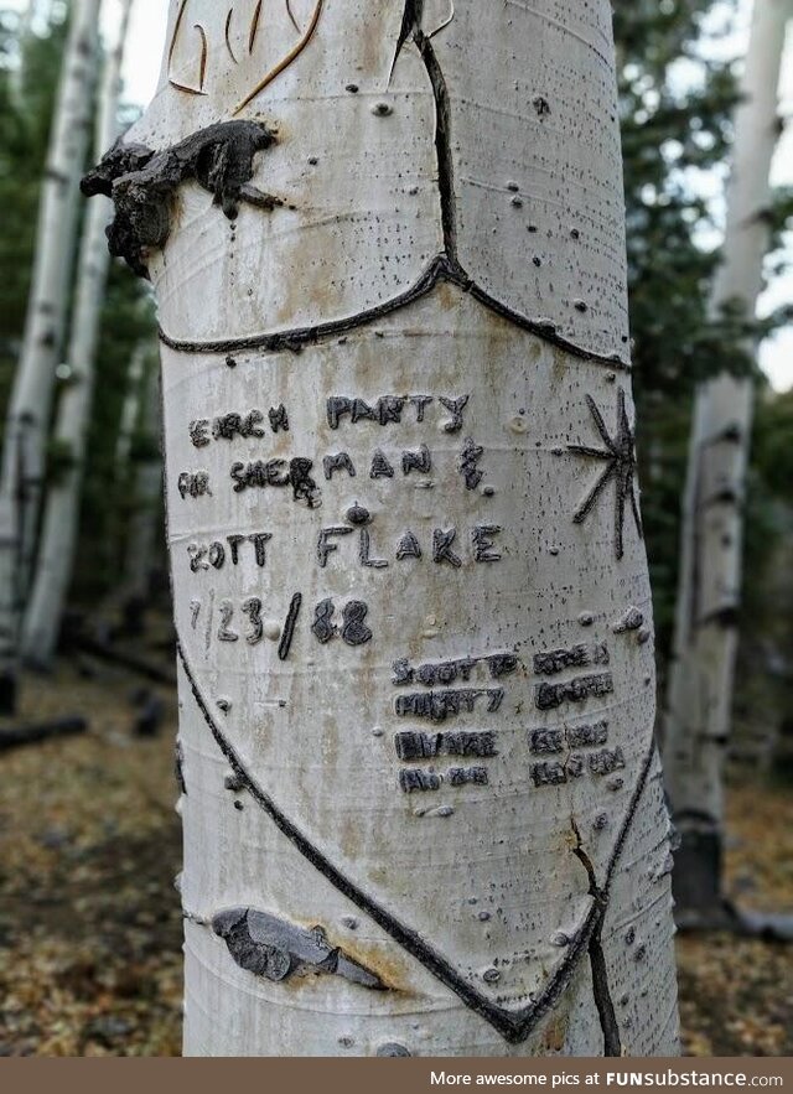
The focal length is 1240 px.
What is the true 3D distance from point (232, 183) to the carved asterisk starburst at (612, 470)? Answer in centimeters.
Approx. 29.8 centimeters.
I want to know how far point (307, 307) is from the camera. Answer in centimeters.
Approx. 74.7 centimeters.
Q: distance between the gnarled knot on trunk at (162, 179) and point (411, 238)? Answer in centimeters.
Approx. 17.0 centimeters.
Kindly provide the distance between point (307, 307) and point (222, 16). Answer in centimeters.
Approx. 21.3 centimeters.
